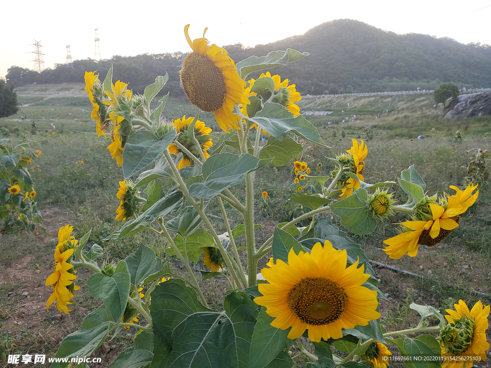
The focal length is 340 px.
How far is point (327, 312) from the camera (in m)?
0.542
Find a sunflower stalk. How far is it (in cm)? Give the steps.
Pixel: (203, 217)
Edge pixels: (164, 151), (239, 284)
Apparent size = sqrt((239 - 164)**2 + (284 - 151)**2) = 153 px
True size ~ 30.4 cm
Depth = focal length * true size / apparent size = 340 * 30.4 / 153 = 67.6 cm
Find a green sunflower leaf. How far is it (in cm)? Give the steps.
Pixel: (283, 122)
Edge pixels: (236, 108), (326, 146)
Apparent size = sqrt((326 - 236)**2 + (146 - 108)**2) = 98 px
True size ~ 18.0 cm
Depth = focal length * true size / apparent size = 340 * 18.0 / 98 = 62.4 cm
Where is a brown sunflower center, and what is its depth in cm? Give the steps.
Pixel: (317, 301)
Edge pixels: (288, 299), (347, 303)
Apparent size = sqrt((347 - 288)**2 + (303 - 299)**2) = 59 px
True size ~ 9.5 cm
Depth = focal length * true size / apparent size = 340 * 9.5 / 59 = 54.7 cm
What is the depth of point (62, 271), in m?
0.684
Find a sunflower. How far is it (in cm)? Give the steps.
Pixel: (318, 293)
Edge pixels: (258, 286), (376, 300)
Apparent size = sqrt((376 - 258)**2 + (300 - 286)**2) = 119 px
True size ~ 19.1 cm
Depth = focal length * true size / apparent size = 340 * 19.1 / 119 = 54.6 cm
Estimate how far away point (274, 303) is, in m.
0.543
